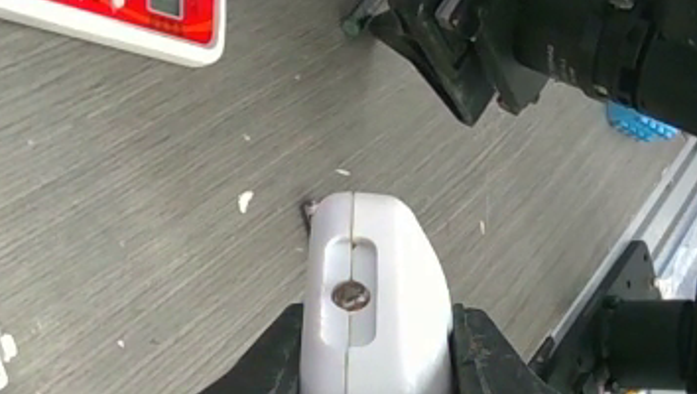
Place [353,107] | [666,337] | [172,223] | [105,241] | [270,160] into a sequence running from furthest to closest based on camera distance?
[666,337], [353,107], [270,160], [172,223], [105,241]

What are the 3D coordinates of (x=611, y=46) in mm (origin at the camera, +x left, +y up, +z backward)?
(-98, 56, -313)

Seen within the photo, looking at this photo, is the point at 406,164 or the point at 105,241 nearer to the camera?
the point at 105,241

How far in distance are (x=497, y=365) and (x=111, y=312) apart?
23.0 centimetres

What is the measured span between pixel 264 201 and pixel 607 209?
351 millimetres

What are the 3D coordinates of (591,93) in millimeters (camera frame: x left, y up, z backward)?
(-98, 41, -336)

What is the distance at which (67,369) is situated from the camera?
0.975ft

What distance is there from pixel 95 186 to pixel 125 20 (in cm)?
6.0

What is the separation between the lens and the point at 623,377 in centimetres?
57.5

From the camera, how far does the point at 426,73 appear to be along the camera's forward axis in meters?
0.411

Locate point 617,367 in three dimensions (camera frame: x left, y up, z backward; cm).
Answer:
(-18.6, -11.8, -57.5)

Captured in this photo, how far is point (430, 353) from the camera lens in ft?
0.365

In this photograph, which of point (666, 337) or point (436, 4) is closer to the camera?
point (436, 4)

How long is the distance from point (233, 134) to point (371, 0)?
0.388ft

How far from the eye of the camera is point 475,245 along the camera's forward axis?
49.6 centimetres

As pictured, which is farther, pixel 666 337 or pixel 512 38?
pixel 666 337

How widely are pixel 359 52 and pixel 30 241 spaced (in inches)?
7.95

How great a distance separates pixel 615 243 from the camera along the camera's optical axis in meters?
0.644

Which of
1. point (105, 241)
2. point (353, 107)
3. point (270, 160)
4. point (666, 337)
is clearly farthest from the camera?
point (666, 337)

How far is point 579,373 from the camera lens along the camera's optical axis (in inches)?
22.10

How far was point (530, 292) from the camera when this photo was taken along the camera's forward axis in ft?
1.772

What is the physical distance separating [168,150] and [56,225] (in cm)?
5.7

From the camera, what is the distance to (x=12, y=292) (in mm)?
286
